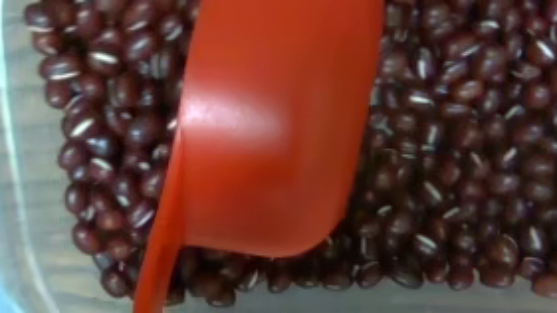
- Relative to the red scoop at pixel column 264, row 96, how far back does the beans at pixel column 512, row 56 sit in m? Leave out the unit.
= 0.045
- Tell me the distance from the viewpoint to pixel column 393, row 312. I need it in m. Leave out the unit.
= 0.189
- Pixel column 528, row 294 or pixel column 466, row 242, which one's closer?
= pixel column 466, row 242
